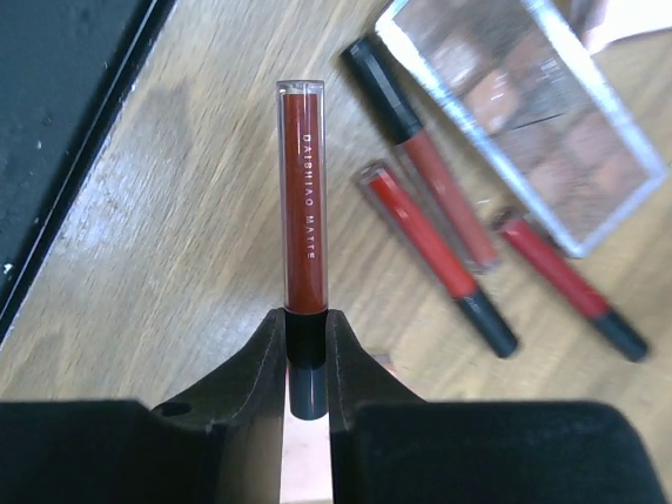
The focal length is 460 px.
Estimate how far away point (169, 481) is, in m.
0.05
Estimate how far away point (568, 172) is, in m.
0.19
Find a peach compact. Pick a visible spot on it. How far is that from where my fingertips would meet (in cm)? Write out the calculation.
Where the fingertips would meet: pixel (307, 320), depth ~ 14.9 cm
Peach compact: pixel (483, 40), depth ~ 16.8 cm
Ahead = object depth - fingertip depth = 16.8 - 14.9 = 1.9 cm
Right of the fingertips ~ 6.4 cm
Down from the fingertips ~ -10.0 cm
Total distance = sqrt(ahead**2 + right**2 + down**2) = sqrt(1.9**2 + 6.4**2 + (-10.0)**2) = 12.0 cm
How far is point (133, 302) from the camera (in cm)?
18.1
